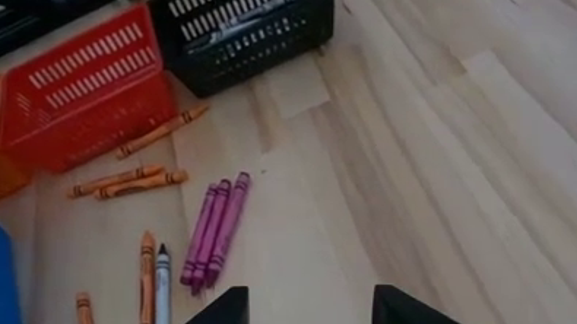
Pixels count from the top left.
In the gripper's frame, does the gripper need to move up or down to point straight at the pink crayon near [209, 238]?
down
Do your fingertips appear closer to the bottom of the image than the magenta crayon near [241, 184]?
yes
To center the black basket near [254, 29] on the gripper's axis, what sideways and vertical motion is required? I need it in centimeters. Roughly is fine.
2 centimeters left, 7 centimeters up
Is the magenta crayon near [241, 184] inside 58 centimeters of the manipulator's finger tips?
yes
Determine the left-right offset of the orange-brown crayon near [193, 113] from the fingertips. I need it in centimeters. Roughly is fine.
8 centimeters left
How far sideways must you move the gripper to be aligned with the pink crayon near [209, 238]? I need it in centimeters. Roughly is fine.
5 centimeters left
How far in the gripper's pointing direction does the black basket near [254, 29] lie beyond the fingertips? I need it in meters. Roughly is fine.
0.30 meters
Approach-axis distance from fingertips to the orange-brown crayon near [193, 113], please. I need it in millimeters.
320 millimeters
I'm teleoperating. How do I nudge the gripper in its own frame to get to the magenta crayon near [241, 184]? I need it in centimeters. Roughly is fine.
3 centimeters left, 4 centimeters down, 24 centimeters forward
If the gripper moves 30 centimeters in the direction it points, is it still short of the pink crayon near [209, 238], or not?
no
